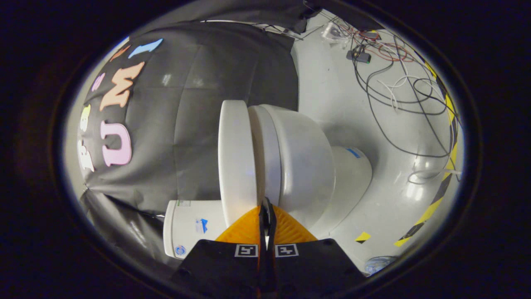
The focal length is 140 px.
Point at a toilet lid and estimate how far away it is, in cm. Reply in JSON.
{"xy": [237, 193], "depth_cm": 12.9}
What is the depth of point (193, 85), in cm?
50.1
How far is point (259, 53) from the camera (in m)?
0.567
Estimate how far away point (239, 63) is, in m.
0.547
